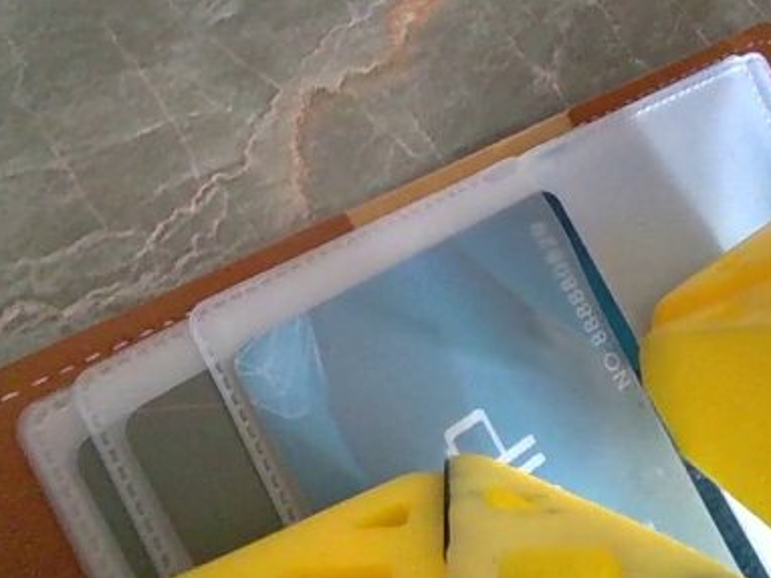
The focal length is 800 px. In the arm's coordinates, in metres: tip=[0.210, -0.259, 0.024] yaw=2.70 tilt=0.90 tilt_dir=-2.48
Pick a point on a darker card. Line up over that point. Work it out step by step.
Darker card: pixel (198, 471)
Spot straight below the gripper: (405, 501)
Error right in the image ~ -0.028 m
Error up in the image ~ 0.003 m
Image right, in the arm's axes = (cos(yaw), sin(yaw)) = (cos(2.70), sin(2.70)) = (-0.904, 0.427)
Image up, in the arm's axes = (-sin(yaw), cos(yaw)) = (-0.427, -0.904)
Move = error right * image right + error up * image up = -0.028 * (-0.904, 0.427) + 0.003 * (-0.427, -0.904) = (0.024, -0.015) m
New position = tip + move = (0.210, -0.259) + (0.024, -0.015) = (0.234, -0.274) m
Length of the move = sqrt(0.024**2 + (-0.015)**2) = 0.028 m
Lined up before moving (within 0.02 m)? 0.028 >= 0.02, so no
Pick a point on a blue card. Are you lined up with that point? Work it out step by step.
Blue card: pixel (461, 370)
Spot straight below the gripper: (405, 501)
Error right in the image ~ 0.003 m
Error up in the image ~ 0.016 m
Image right, in the arm's axes = (cos(yaw), sin(yaw)) = (cos(2.70), sin(2.70)) = (-0.904, 0.427)
Image up, in the arm's axes = (-sin(yaw), cos(yaw)) = (-0.427, -0.904)
Move = error right * image right + error up * image up = 0.003 * (-0.904, 0.427) + 0.016 * (-0.427, -0.904) = (-0.010, -0.013) m
New position = tip + move = (0.210, -0.259) + (-0.010, -0.013) = (0.200, -0.272) m
Length of the move = sqrt((-0.010)**2 + (-0.013)**2) = 0.016 m
Lined up (within 0.02 m)? 0.016 < 0.02, so yes
